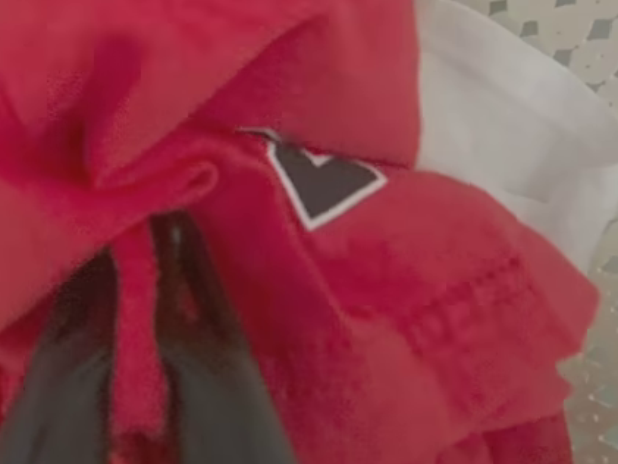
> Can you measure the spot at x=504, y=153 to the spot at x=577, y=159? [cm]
1.9 cm
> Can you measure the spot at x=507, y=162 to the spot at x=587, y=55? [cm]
3.9 cm
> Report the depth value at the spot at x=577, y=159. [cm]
21.7 cm
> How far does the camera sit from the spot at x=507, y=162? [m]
0.218 m
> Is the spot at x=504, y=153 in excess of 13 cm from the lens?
Yes
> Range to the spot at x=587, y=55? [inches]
8.7 in
